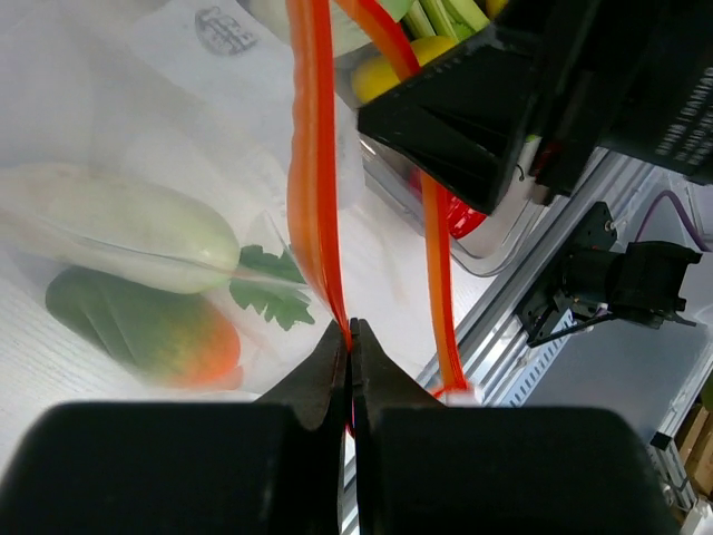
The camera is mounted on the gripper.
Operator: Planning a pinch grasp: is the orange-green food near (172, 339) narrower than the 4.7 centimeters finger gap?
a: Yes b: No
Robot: b
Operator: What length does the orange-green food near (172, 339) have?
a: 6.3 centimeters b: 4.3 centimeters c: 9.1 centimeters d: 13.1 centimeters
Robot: d
